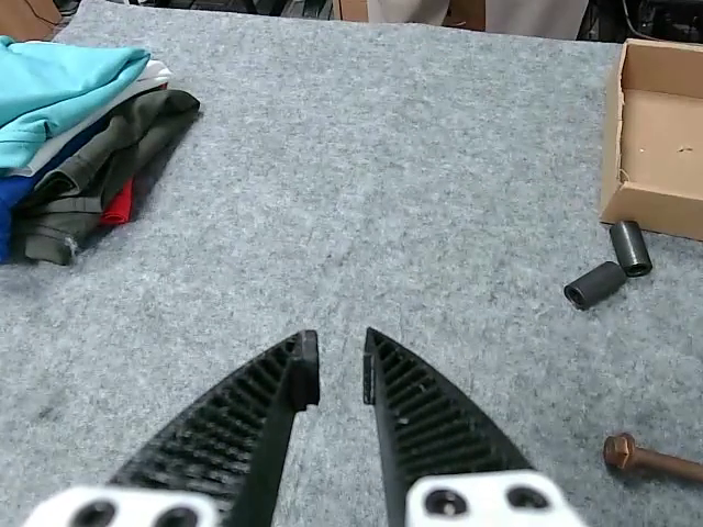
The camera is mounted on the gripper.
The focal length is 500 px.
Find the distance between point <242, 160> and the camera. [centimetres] 41.2 centimetres
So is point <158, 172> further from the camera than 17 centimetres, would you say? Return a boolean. true
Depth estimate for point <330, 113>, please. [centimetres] 42.1 centimetres
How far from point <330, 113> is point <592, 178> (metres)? 0.209 metres
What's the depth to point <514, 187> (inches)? 14.1 inches
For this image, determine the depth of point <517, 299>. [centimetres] 32.0 centimetres
